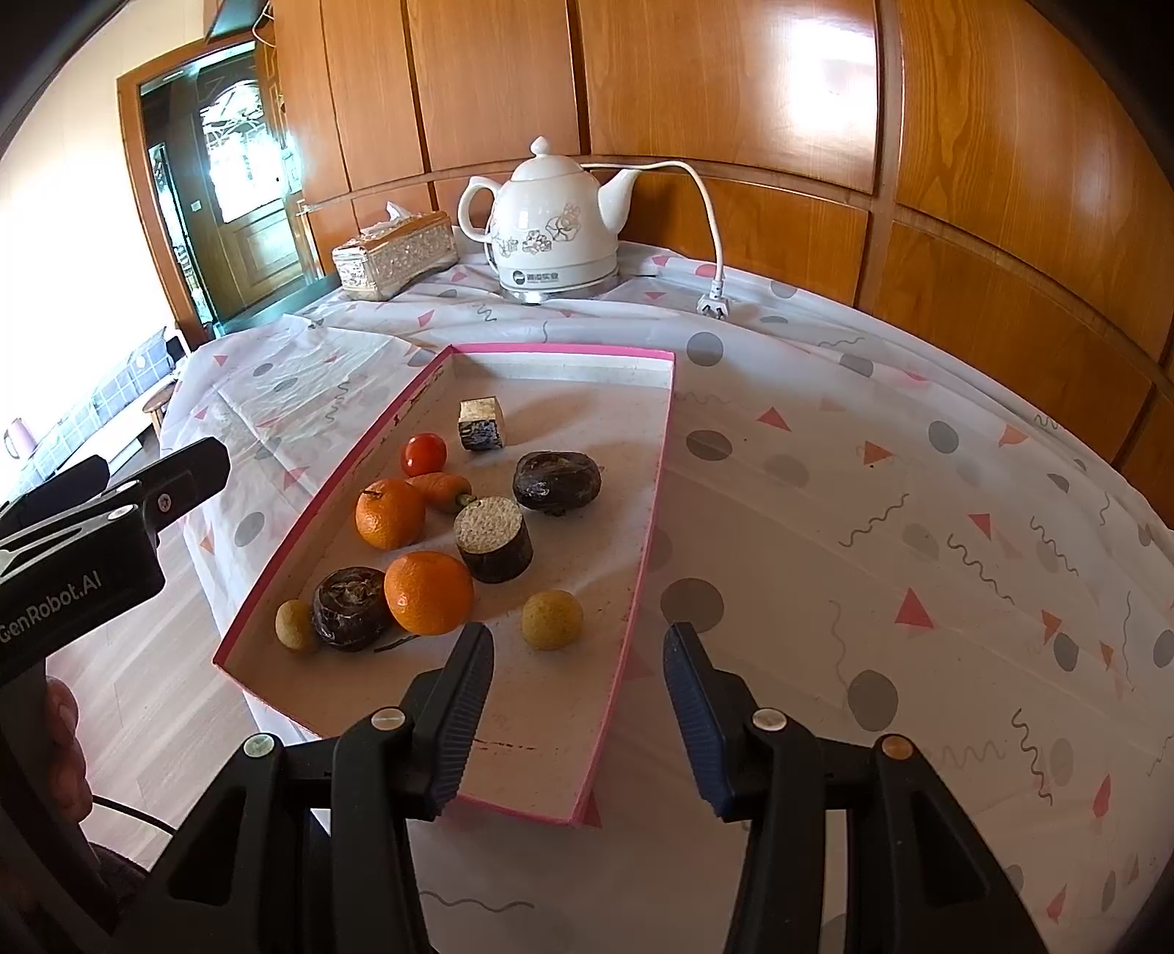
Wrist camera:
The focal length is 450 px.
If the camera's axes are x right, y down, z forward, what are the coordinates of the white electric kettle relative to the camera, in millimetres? -22, -308, 412
